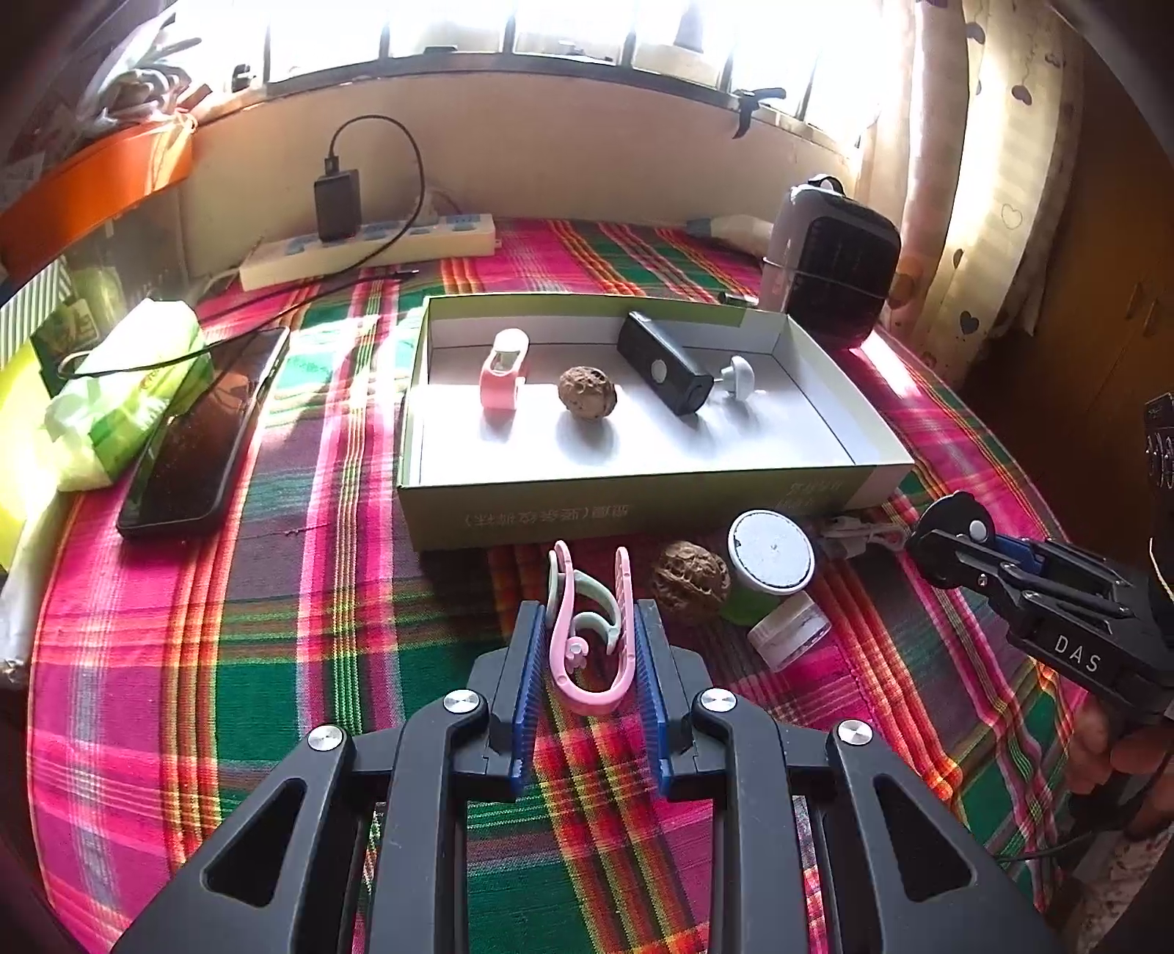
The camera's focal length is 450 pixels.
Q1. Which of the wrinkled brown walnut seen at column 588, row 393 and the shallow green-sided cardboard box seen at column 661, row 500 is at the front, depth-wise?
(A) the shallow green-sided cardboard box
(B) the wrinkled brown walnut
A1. A

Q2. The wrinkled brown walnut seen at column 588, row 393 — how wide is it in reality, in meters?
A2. 0.027 m

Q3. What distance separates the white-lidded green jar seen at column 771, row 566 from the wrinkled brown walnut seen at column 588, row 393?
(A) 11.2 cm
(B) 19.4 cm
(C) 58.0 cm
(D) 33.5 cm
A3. A

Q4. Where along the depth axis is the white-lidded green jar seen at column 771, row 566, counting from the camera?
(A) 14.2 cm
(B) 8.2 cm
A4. A

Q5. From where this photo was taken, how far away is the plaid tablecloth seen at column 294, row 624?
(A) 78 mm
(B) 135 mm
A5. B

